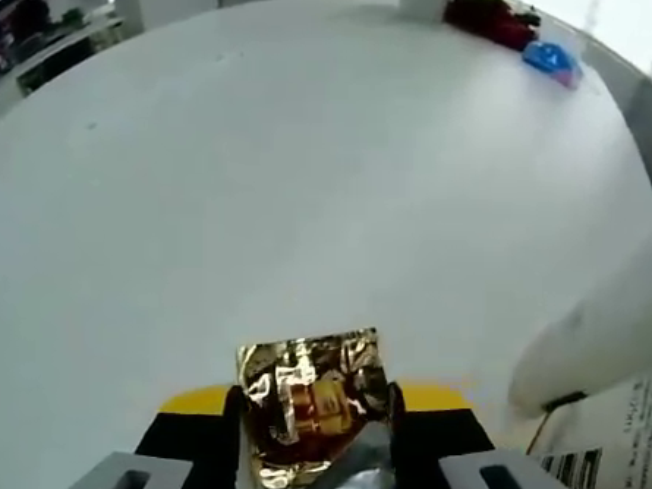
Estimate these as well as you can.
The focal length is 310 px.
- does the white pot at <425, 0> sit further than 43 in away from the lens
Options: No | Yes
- No
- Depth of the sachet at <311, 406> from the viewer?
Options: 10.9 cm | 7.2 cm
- 10.9 cm
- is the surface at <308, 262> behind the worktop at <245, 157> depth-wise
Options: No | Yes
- No
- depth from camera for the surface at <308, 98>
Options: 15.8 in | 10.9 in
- 10.9 in
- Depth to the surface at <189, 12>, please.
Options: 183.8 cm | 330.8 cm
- 183.8 cm
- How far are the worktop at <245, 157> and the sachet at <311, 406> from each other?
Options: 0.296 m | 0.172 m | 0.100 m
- 0.172 m
